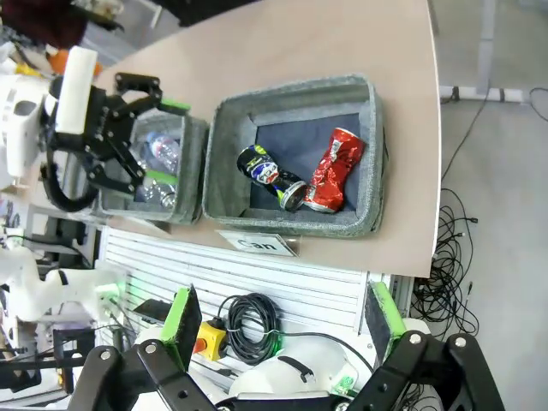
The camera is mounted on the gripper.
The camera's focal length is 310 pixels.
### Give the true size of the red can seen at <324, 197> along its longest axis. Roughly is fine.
Probably 0.13 m.

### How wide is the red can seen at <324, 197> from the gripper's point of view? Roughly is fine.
Approximately 0.05 m.

